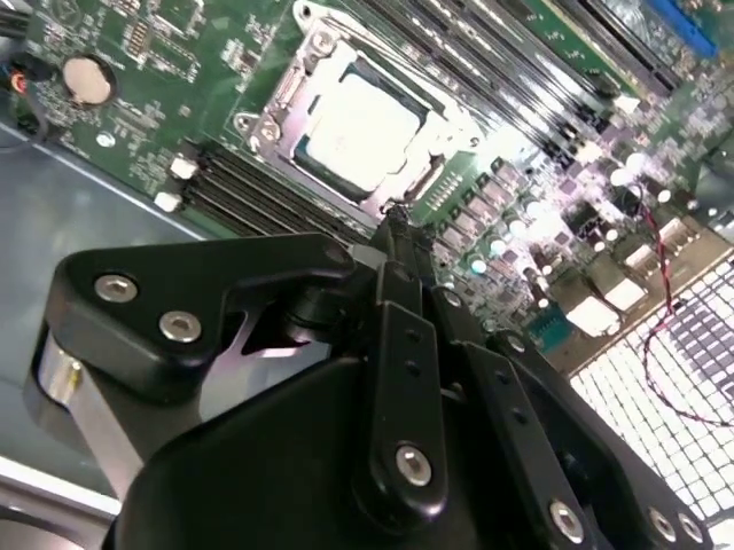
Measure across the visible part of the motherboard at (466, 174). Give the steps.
Actual size ≈ 29.2 cm
Edges: (110, 174), (699, 174)
Size in pixels = 699 - 110 = 589 px
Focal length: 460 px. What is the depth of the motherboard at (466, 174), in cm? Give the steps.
Depth = focal length * actual size / size in pixels = 460 * 29.2 / 589 = 22.8 cm
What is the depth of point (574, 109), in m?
0.203
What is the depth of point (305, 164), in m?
0.220
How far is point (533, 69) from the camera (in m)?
0.195
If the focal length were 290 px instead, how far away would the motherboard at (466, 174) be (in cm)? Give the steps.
Depth = focal length * actual size / size in pixels = 290 * 29.2 / 589 = 14.4 cm
